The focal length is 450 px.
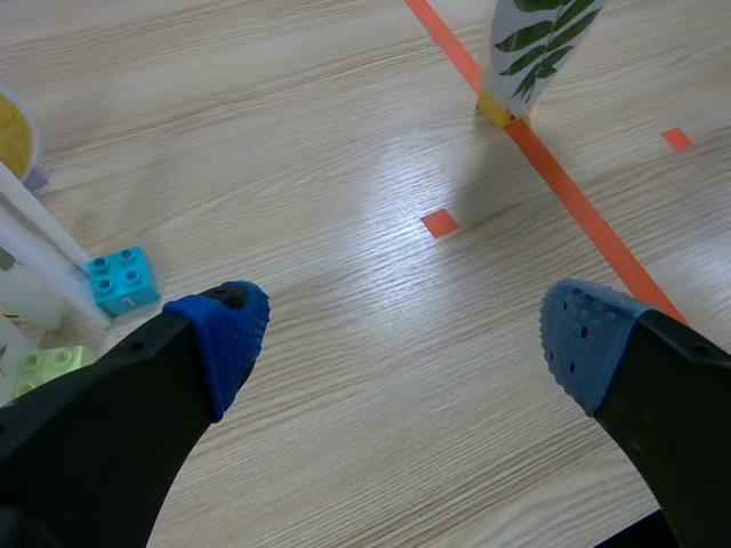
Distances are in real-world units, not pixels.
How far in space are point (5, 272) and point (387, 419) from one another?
8.43 inches

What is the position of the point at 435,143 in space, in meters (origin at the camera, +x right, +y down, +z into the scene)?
(0.052, -0.111, 0.352)

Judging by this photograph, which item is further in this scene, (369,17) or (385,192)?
(369,17)

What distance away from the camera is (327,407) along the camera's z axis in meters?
0.258

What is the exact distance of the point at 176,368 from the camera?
9.0 cm

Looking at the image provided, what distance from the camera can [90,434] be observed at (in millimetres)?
69

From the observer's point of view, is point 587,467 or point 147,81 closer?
point 587,467

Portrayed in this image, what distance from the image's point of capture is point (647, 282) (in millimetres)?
299

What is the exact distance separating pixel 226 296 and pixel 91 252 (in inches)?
9.75

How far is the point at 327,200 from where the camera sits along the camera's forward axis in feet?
1.062

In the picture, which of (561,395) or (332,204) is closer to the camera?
(561,395)

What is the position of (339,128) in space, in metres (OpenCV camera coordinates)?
(-0.024, -0.124, 0.357)

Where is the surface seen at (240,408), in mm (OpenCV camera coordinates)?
(-74, 71, 256)

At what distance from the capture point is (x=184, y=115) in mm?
359

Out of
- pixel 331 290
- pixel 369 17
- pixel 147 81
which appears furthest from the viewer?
pixel 369 17

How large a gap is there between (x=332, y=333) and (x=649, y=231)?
237 millimetres

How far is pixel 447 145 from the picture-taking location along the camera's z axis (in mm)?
351

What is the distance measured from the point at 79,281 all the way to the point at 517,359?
26.0 cm

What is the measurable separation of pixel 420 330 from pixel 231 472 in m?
0.135

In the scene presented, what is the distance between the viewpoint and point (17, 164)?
301 millimetres

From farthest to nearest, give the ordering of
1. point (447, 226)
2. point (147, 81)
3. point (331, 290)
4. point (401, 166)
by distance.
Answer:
point (147, 81), point (401, 166), point (447, 226), point (331, 290)

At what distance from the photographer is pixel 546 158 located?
0.347 metres

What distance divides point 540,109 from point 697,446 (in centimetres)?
35.3
